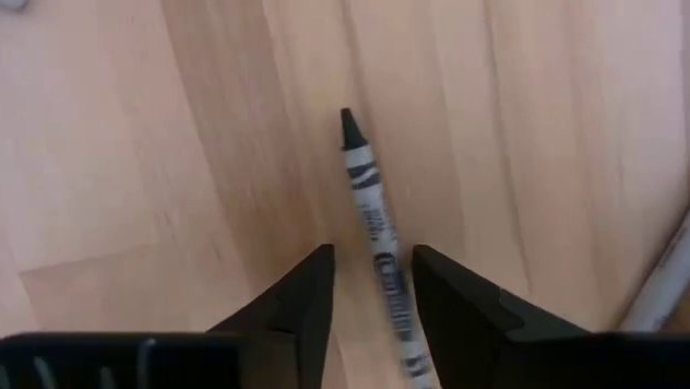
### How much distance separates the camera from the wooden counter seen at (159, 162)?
4.0 inches

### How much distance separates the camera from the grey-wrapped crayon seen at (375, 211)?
4.1 inches

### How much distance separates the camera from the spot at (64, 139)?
4.0 inches

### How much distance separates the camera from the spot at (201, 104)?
3.9 inches

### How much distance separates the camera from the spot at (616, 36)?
3.9 inches

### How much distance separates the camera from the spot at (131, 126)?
4.0 inches

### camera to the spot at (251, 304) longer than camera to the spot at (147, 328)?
no

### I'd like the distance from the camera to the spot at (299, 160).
4.1 inches

